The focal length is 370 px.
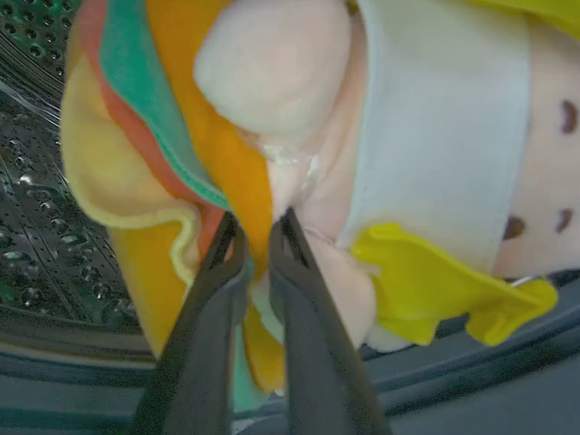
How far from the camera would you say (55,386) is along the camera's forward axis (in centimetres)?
13.3

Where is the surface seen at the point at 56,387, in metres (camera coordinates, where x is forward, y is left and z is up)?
(0.133, 0.086, -0.063)

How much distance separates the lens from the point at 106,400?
14.2cm

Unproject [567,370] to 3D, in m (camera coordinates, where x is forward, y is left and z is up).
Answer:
(0.142, -0.101, -0.056)

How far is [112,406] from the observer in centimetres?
14.3

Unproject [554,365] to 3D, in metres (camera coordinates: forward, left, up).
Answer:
(0.145, -0.098, -0.055)

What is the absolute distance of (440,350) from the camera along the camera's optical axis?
16.8 centimetres

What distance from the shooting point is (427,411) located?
0.506 ft

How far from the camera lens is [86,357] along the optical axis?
148mm

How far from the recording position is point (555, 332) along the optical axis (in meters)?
0.152

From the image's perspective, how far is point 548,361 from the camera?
148 millimetres

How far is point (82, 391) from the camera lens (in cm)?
13.8
